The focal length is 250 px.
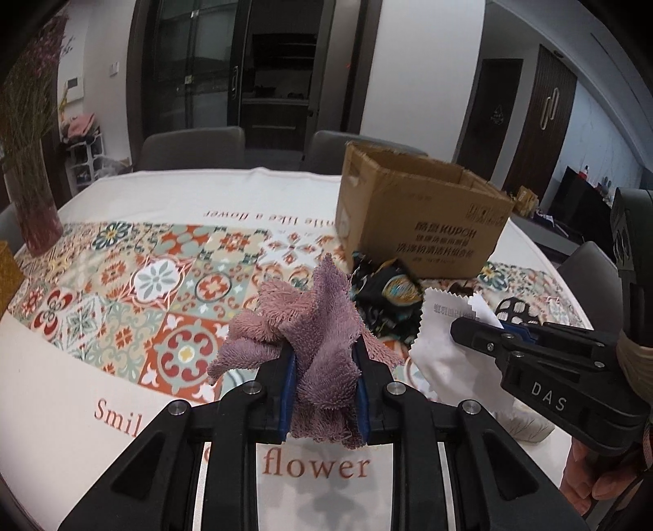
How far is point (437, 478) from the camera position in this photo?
40mm

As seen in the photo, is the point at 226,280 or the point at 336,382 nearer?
the point at 336,382

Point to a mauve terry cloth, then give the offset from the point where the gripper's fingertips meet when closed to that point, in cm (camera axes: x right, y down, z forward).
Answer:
(309, 326), offset (-0.6, -1.3, -2.3)

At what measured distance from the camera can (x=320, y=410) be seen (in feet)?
0.353

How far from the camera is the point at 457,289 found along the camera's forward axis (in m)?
0.330

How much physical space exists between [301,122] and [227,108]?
189.7 cm

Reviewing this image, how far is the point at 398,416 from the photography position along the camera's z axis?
0.221 ft

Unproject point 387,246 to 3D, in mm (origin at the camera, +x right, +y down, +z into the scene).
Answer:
(80, -39, 304)

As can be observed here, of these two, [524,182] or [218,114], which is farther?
[524,182]

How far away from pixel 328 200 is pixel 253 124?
310.4 cm

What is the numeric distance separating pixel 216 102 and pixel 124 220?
128.2cm

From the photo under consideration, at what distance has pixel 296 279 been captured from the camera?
327 mm

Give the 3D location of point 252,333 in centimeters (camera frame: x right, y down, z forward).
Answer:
(-3.2, 2.5, 10.7)

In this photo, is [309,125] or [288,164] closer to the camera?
[309,125]

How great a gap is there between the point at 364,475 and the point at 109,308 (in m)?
0.351

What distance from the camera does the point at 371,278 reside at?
261mm

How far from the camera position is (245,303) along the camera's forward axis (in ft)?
0.939

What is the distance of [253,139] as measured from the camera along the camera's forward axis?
2.945 metres
